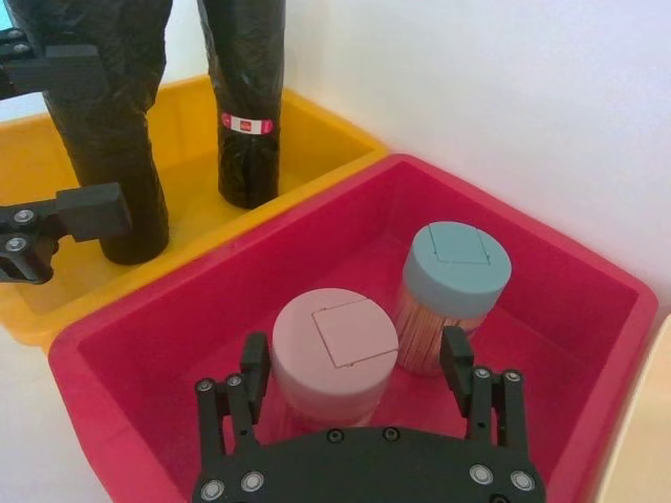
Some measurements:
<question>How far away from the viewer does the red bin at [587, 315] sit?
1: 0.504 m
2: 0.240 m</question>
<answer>2</answer>
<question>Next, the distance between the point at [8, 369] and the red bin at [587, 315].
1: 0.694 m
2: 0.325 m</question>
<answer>2</answer>
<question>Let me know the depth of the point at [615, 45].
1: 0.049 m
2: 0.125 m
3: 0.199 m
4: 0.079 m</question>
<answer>3</answer>
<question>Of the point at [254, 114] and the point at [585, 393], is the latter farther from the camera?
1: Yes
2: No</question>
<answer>2</answer>
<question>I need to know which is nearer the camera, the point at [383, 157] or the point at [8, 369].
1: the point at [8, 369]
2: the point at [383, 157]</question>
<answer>1</answer>
